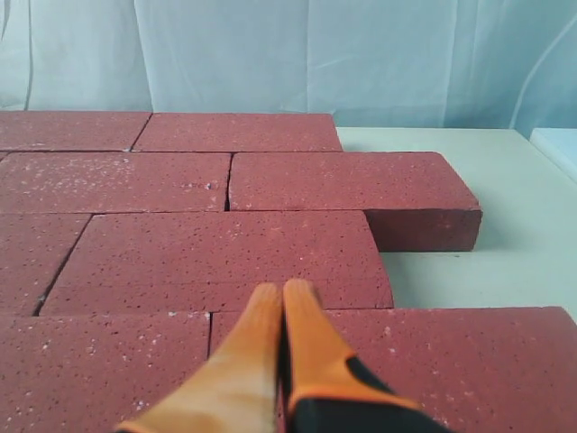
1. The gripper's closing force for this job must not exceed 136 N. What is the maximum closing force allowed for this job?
The closing force must not exceed 136 N.
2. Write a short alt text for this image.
Orange gripper fingers in front of staggered rows of reddish bricks on a pale surface.
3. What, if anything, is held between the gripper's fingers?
Nothing; the fingers look closed and empty.
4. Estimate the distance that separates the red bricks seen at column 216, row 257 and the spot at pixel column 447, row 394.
7.1 inches.
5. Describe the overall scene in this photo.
Reddish-brown rectangular blocks that look like paving bricks are laid in staggered rows on a pale surface. The orange tips of a gripper reach in from the bottom, and a light bluish sheet hangs behind the rows.
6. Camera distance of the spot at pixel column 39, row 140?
19.9 inches.
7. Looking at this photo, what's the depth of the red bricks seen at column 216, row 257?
13.4 inches.
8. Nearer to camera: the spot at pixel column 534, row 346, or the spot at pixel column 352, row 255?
The spot at pixel column 534, row 346.
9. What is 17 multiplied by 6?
102
